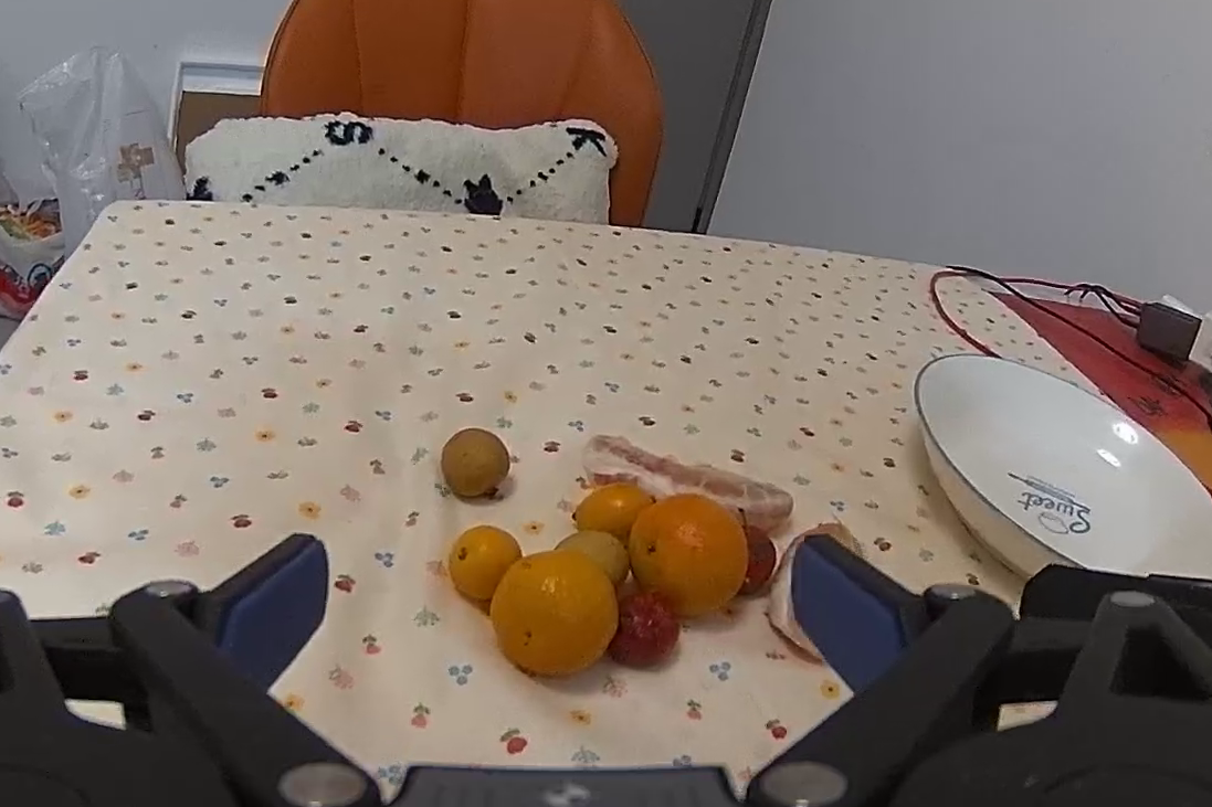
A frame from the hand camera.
Question: How wide is the brownish round fruit at (473, 463) from the gripper's point of view?
Answer: About 1.0 in.

Question: What width must the gripper clear to close on the orange at (687, 542)?
Answer: About 1.6 in.

Question: What's the camera depth reading for the brownish round fruit at (473, 463)?
Answer: About 12.2 in.

Question: Looking at this photo, is the orange at (687, 542) or the white cushion farther from where the picture was taken?
Answer: The white cushion.

